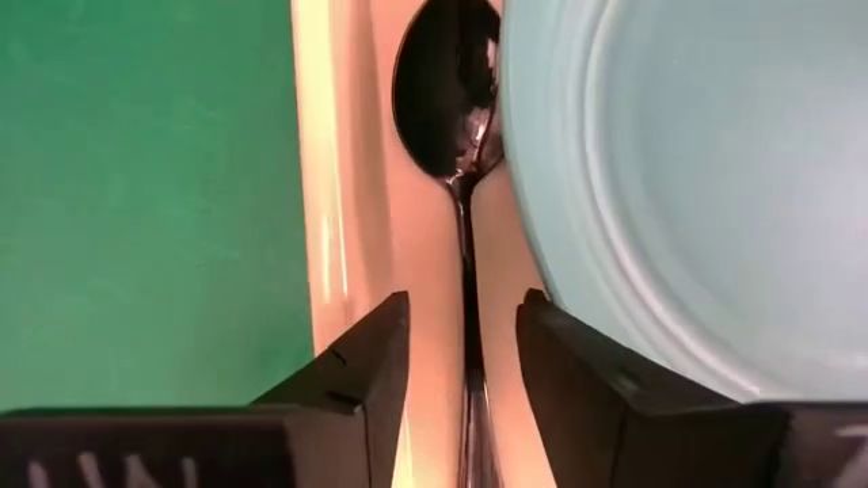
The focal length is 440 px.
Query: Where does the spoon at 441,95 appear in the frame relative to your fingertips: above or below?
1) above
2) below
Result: 1
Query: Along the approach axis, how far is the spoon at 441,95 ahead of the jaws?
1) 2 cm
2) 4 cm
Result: 2
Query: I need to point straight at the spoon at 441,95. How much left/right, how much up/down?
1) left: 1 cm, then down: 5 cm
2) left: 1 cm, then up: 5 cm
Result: 2
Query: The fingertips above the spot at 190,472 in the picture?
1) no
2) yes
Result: 2
